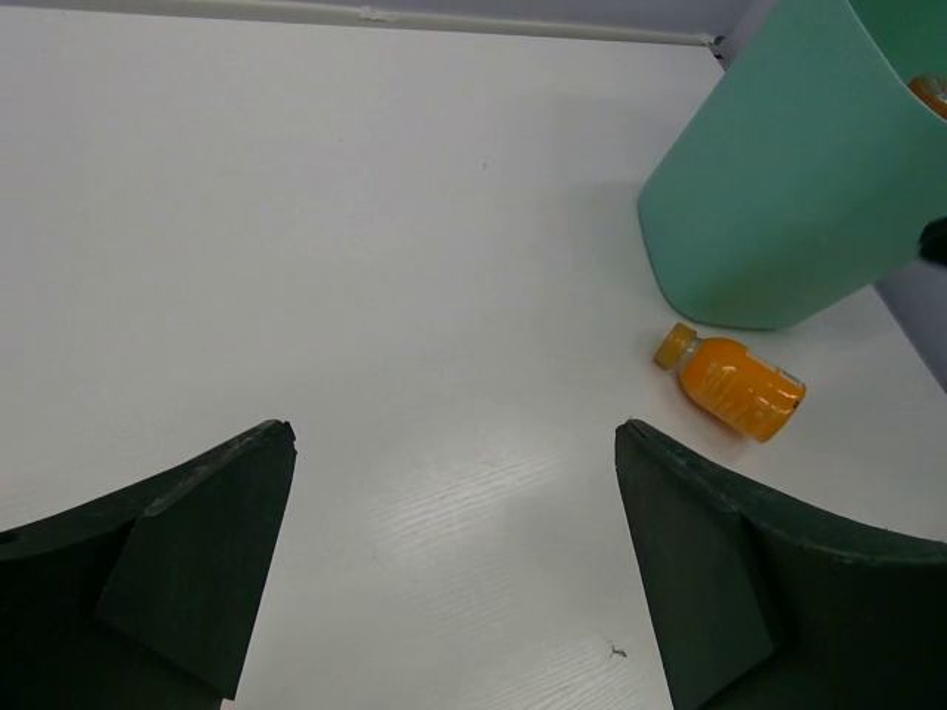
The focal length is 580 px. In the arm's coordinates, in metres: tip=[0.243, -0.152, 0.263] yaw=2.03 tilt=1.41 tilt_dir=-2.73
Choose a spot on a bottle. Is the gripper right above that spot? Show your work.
Bottle: at (733, 388)
Where the gripper would land: (338, 580)
Gap right in the picture ≈ 0.295 m
Gap up in the picture ≈ 0.156 m
Picture right, in the arm's axes = (cos(yaw), sin(yaw)) = (cos(2.03), sin(2.03)) = (-0.443, 0.896)
Picture up, in the arm's axes = (-sin(yaw), cos(yaw)) = (-0.896, -0.443)
Move = gap right × picture right + gap up × picture up = 0.295 × (-0.443, 0.896) + 0.156 × (-0.896, -0.443) = (-0.270, 0.195) m
Goal = tip + move = (0.243, -0.152) + (-0.270, 0.195) = (-0.027, 0.043) m
Distance to move = √((-0.270)² + 0.195²) = 0.333 m
Lined up (within 0.02 m)? 0.333 ≥ 0.02, so no
